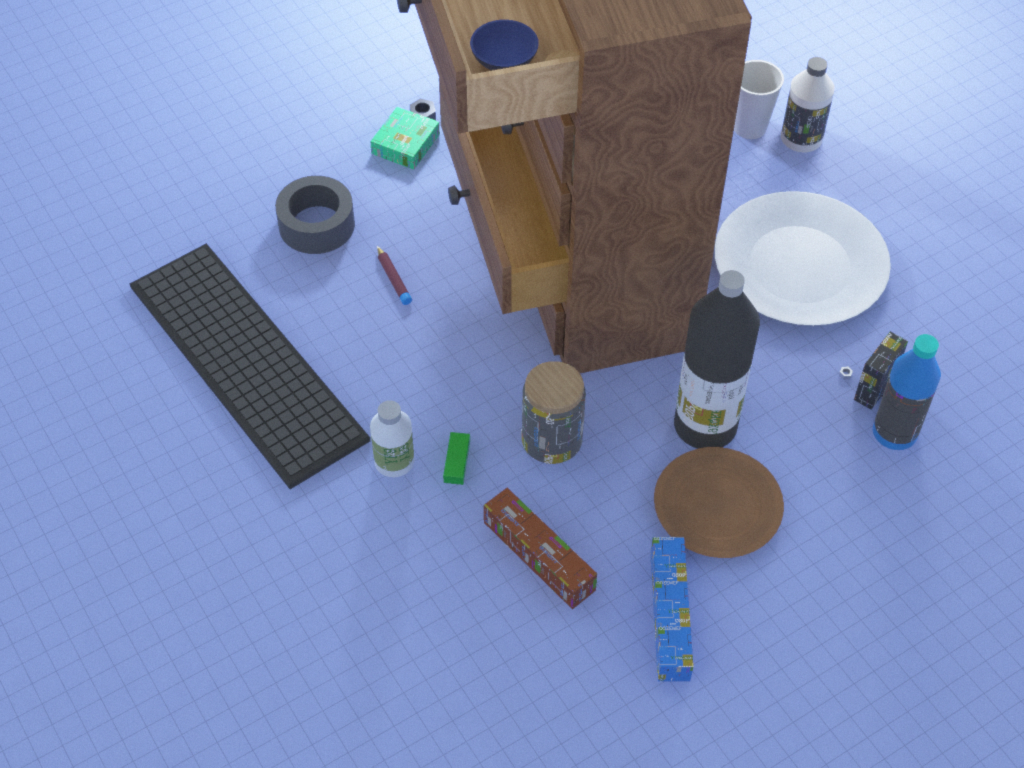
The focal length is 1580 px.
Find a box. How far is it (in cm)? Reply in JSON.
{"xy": [879, 370], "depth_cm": 212.3}
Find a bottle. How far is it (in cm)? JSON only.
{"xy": [716, 364], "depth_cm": 199.3}
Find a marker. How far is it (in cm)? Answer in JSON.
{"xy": [394, 277], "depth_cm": 230.6}
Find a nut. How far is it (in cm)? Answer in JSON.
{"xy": [424, 107], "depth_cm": 251.9}
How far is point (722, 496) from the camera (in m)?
2.103
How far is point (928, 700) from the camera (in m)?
1.937
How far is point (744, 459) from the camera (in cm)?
212.6
